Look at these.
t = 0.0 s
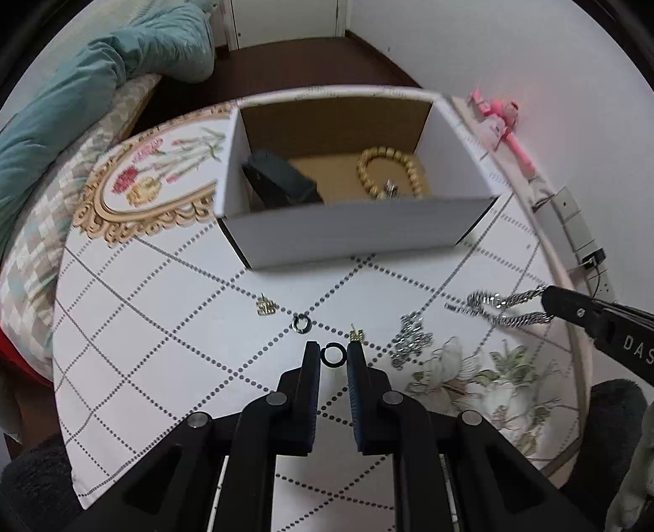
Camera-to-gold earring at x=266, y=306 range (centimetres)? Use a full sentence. From where the picture was taken, the gold earring at x=266, y=306 is about 18.3 centimeters away.
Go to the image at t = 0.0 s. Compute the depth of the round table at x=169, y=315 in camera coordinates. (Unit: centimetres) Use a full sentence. The estimated depth of the round table at x=169, y=315 from the camera is 17.8 centimeters.
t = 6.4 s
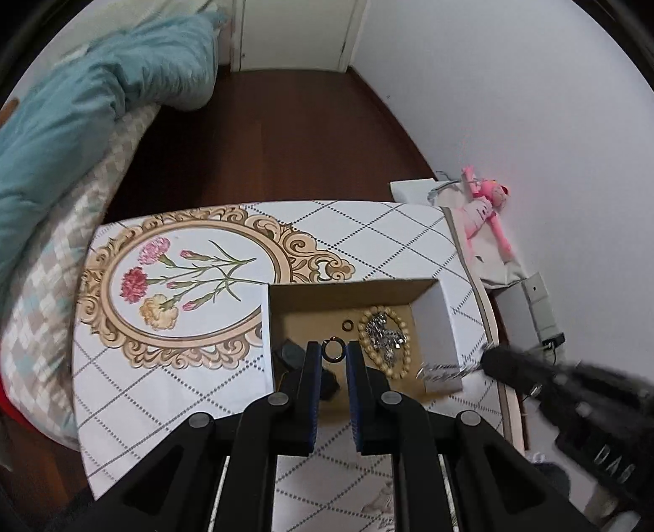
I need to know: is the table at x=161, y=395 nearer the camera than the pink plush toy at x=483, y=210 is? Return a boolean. True
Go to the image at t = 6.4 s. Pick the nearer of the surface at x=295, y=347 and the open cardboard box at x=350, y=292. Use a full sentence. The nearer to the camera, of the surface at x=295, y=347 and the open cardboard box at x=350, y=292, is the surface at x=295, y=347.
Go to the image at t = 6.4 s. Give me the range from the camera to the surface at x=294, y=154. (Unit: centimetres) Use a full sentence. In camera coordinates, the surface at x=294, y=154 has a depth of 106.1 centimeters.
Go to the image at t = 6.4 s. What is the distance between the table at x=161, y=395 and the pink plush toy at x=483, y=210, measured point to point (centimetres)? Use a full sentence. The 3D distance between the table at x=161, y=395 and the pink plush toy at x=483, y=210 comes to 88.4 centimeters.
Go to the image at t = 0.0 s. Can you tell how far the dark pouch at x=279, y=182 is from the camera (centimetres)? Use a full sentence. The estimated depth of the dark pouch at x=279, y=182 from the camera is 16.5 centimeters.
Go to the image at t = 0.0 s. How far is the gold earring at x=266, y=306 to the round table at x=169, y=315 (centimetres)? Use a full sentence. The estimated distance from the round table at x=169, y=315 to the gold earring at x=266, y=306 is 8.3 centimeters.
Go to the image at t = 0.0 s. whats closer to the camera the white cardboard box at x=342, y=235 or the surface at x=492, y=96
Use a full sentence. Looking at the white cardboard box at x=342, y=235 and the surface at x=492, y=96, what sits nearer the lens is the white cardboard box at x=342, y=235.
